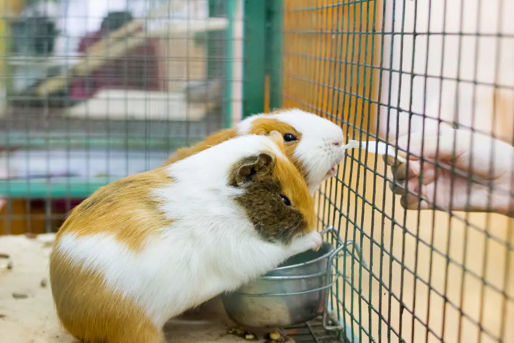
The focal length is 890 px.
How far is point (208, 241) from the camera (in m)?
0.647
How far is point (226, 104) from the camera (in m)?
1.005
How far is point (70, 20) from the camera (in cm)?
98.5
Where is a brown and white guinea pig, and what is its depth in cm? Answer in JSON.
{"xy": [297, 138], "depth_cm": 74.2}
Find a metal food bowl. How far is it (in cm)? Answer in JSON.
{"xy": [284, 292], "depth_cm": 67.4}
